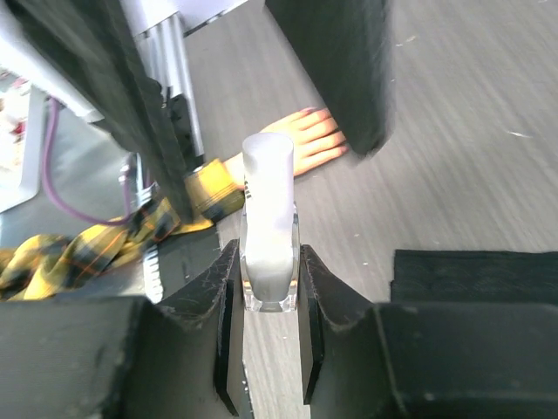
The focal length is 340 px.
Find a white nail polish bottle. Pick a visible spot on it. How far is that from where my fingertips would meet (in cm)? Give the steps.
Where the fingertips would meet: at (273, 250), depth ≈ 14.9 cm
White nail polish bottle: at (270, 243), depth ≈ 11.5 cm
Forward = object depth - fingertip depth = 11.5 - 14.9 = -3.4 cm
Right of the fingertips ≈ 0.0 cm
Down from the fingertips ≈ -0.6 cm
Distance = √(forward² + right² + down²) = √((-3.4)² + 0.0² + (-0.6)²) = 3.5 cm
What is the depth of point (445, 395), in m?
0.03
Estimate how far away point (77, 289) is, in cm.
52.6
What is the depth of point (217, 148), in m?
0.52
